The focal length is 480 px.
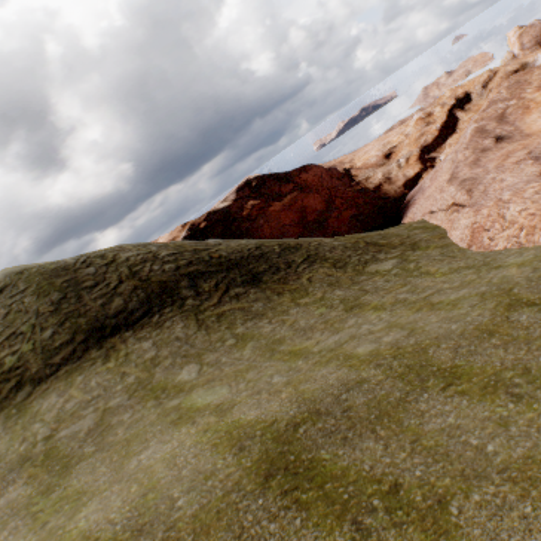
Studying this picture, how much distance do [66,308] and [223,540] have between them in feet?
52.7

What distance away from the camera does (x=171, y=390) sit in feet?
48.3

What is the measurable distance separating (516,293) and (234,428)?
22.8 feet

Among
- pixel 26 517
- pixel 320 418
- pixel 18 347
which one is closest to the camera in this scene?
pixel 320 418

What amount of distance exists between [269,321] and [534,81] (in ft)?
103

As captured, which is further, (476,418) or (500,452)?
(476,418)

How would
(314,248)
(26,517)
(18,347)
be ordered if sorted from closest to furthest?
(26,517) < (18,347) < (314,248)

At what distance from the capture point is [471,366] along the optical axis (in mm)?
8718

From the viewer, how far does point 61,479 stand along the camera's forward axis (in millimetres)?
12185

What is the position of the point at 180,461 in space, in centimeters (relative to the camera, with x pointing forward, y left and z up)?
(927, 153, -327)

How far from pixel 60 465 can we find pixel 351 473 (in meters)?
8.91

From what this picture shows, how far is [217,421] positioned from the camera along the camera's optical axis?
419 inches

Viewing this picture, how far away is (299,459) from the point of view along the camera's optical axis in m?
7.59

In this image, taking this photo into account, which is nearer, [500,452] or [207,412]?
[500,452]

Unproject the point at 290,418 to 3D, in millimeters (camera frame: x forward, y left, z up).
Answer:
(8962, -404, -2517)

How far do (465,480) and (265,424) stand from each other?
13.0 ft

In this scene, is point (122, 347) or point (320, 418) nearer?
point (320, 418)

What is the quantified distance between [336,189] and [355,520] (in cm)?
3515

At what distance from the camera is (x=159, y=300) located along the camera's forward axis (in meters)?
20.1

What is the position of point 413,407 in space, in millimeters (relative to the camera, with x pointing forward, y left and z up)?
(8146, -2391, -2181)

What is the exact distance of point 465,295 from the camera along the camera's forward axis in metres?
12.5

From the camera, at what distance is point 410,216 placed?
34.2 m

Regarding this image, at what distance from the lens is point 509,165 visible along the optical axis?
2237 centimetres
